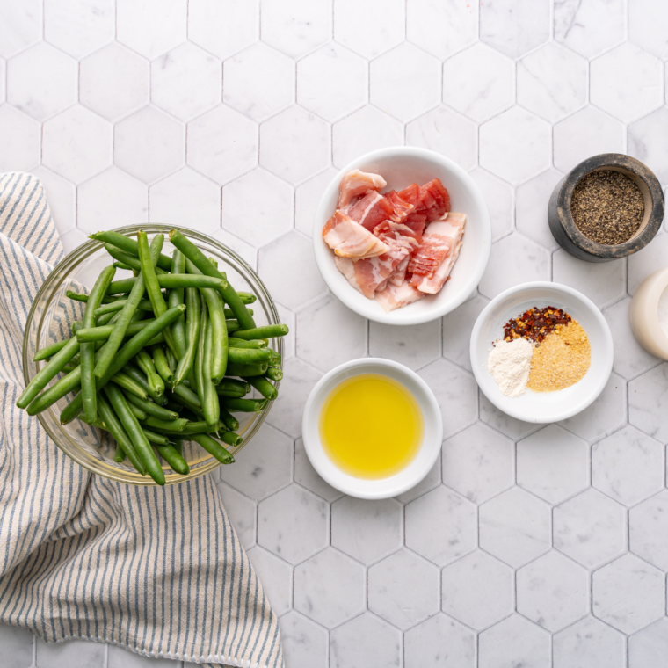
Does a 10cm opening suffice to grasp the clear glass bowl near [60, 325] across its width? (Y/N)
N

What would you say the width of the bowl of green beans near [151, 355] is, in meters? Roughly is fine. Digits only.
0.19

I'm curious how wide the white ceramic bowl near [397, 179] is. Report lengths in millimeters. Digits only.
147

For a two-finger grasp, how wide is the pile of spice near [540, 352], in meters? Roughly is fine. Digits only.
0.07

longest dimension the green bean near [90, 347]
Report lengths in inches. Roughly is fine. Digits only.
4

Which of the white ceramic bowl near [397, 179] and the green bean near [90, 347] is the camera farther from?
white ceramic bowl

